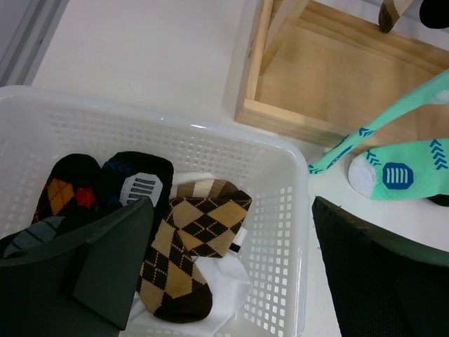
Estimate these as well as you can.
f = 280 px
The left/right displacement of the brown diamond sock at pixel column 181, row 247 relative to the tool tip is 6.0 cm left.
From the lens, the brown diamond sock at pixel column 181, row 247 is about 34.0 cm away.
